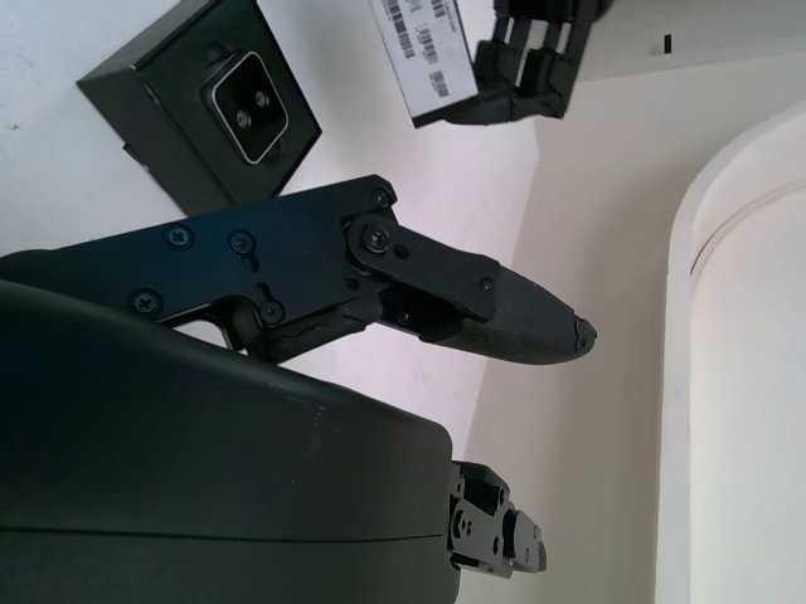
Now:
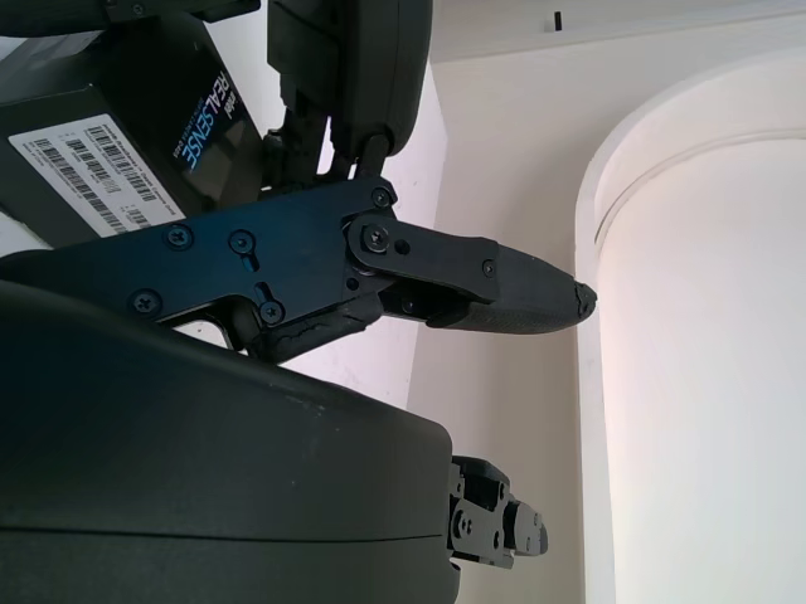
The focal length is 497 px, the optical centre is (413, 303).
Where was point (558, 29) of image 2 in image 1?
[667, 52]
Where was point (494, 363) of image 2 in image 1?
[570, 385]
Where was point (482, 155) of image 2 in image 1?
[575, 176]
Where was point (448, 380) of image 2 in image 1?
[520, 399]
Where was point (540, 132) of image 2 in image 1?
[639, 155]
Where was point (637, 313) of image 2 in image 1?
[737, 348]
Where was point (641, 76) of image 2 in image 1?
[758, 98]
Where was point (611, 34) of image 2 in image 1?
[726, 56]
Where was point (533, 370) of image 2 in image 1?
[612, 397]
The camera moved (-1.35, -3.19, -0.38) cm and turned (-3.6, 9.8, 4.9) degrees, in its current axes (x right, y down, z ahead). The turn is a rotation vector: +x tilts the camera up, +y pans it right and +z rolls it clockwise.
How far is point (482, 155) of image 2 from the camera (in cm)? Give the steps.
In image 1: (575, 176)
Lens distortion: small
With the camera's turn undone = (575, 176) rotated by (3.6, -9.8, -4.9) degrees = (475, 138)
Disparity in y = 138 - 155 = -17 px
Pixels from centre = 138 - 303 = -165 px
Depth = (focal length * move down - pixels from centre * move ahead) / disparity = (497 * (-3.19) - (-165) * (-0.38)) / (-17) = (-1585.43 - 62.7) / (-17) = -1648.13 / (-17) = 96.9 cm
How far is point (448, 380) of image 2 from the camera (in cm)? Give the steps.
In image 1: (520, 399)
Lens distortion: small
With the camera's turn undone = (520, 399) rotated by (3.6, -9.8, -4.9) degrees = (439, 360)
Disparity in y = 360 - 380 = -20 px
Pixels from centre = 360 - 303 = 57 px
Depth = (focal length * move down - pixels from centre * move ahead) / disparity = (497 * (-3.19) - 57 * (-0.38)) / (-20) = (-1585.43 - (-21.66)) / (-20) = -1563.77 / (-20) = 78.2 cm
